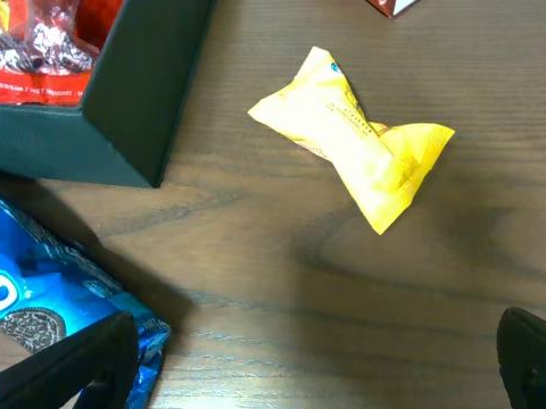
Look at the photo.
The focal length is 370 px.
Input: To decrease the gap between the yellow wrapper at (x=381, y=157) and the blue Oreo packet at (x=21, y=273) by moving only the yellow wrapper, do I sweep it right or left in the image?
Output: left
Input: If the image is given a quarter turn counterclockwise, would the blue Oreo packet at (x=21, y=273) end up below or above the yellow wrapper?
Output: below
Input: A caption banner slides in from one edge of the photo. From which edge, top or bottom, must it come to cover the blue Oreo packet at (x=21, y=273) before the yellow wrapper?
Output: bottom
